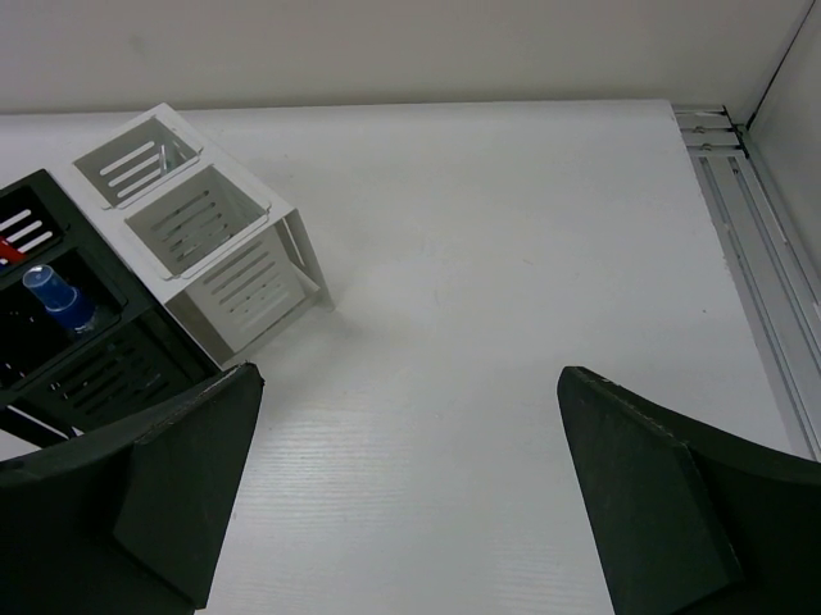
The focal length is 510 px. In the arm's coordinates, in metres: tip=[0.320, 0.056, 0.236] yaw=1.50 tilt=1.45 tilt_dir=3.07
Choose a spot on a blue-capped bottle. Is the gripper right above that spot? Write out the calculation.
Blue-capped bottle: pixel (64, 301)
Spot straight below the gripper: (434, 529)
Offset right in the picture: about -0.220 m
Offset up in the picture: about 0.109 m
Picture right, in the arm's axes = (cos(yaw), sin(yaw)) = (cos(1.50), sin(1.50)) = (0.071, 0.997)
Picture up, in the arm's axes = (-sin(yaw), cos(yaw)) = (-0.997, 0.071)
Move = offset right * picture right + offset up * picture up = -0.220 * (0.071, 0.997) + 0.109 * (-0.997, 0.071) = (-0.124, -0.212) m
New position = tip + move = (0.320, 0.056) + (-0.124, -0.212) = (0.196, -0.156) m
Length of the move = sqrt((-0.124)^2 + (-0.212)^2) = 0.246 m
Lined up (within 0.02 m)? 0.246 >= 0.02, so no
